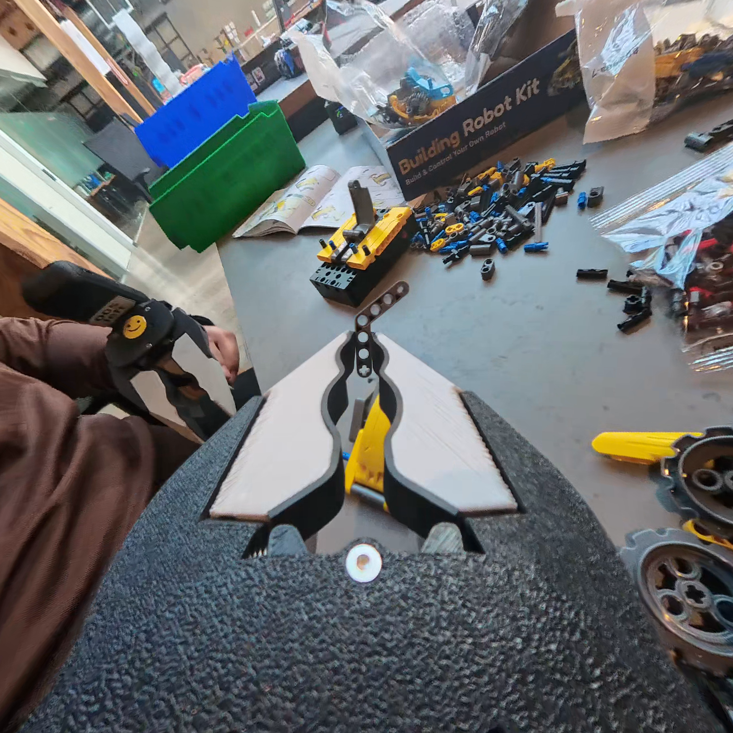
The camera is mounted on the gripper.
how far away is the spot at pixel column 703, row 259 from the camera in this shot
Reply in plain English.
The spot at pixel column 703, row 259 sits about 0.165 m away.

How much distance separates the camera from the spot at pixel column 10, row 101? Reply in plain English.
About 4.053 m.

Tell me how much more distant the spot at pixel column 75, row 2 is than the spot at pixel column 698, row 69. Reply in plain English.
My estimate is 3.818 m.

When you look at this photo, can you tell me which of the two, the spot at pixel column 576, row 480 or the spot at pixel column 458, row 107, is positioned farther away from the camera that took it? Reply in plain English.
I'd go with the spot at pixel column 458, row 107.

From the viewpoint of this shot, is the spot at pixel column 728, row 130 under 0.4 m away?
Yep.

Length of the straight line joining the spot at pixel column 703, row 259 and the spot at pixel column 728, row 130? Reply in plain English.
Somewhere around 0.121 m.

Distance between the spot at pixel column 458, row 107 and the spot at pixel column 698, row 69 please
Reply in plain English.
Estimated: 0.169 m.

